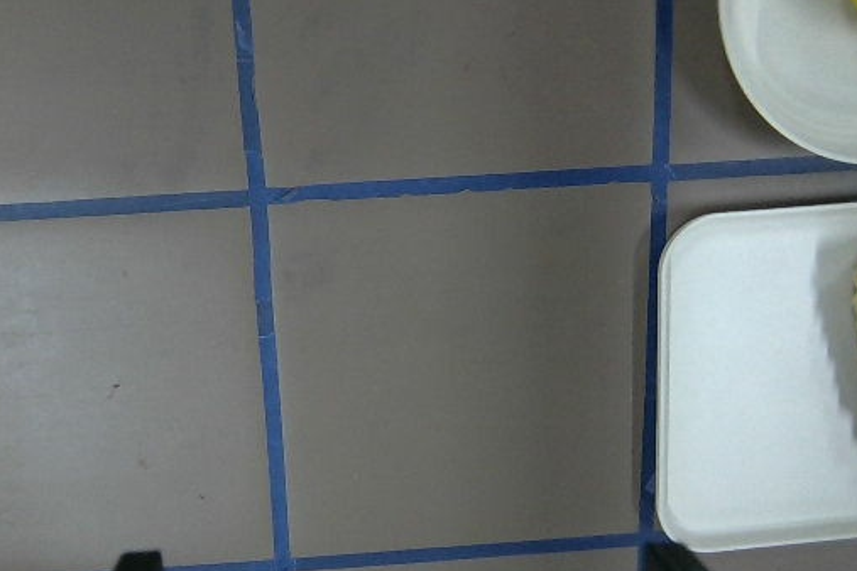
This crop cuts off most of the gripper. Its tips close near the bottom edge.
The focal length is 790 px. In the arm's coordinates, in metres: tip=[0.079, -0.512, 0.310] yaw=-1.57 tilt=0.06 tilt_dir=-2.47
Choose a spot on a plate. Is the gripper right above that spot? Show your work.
Plate: at (766, 450)
Spot straight below the gripper: (339, 292)
Offset right in the image ≈ 0.272 m
Offset up in the image ≈ -0.112 m
Image right, in the arm's axes = (cos(yaw), sin(yaw)) = (cos(-1.57), sin(-1.57)) = (0.001, -1.000)
Image up, in the arm's axes = (-sin(yaw), cos(yaw)) = (1.000, 0.001)
Move = offset right × image right + offset up × image up = 0.272 × (0.001, -1.000) + (-0.112) × (1.000, 0.001) = (-0.112, -0.272) m
Target = tip + move = (0.079, -0.512) + (-0.112, -0.272) = (-0.033, -0.784) m
Distance to move = √((-0.112)² + (-0.272)²) = 0.294 m
Lined up (within 0.02 m)? 0.294 ≥ 0.02, so no
